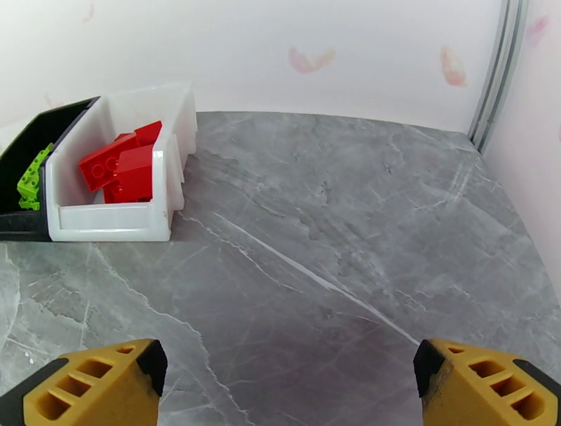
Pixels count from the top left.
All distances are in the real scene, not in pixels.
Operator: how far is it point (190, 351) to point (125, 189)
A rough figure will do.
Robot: 14 cm.
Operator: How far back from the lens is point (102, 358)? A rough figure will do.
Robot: 7 cm.
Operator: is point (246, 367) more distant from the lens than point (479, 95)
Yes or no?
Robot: No.
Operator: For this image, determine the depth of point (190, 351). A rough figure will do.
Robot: 17 cm.
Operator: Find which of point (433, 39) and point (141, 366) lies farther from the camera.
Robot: Point (433, 39).
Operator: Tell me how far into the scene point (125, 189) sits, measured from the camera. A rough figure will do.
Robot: 22 cm.
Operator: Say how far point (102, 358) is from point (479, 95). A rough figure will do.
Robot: 55 cm.
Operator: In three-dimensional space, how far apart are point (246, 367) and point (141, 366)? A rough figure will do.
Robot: 11 cm.
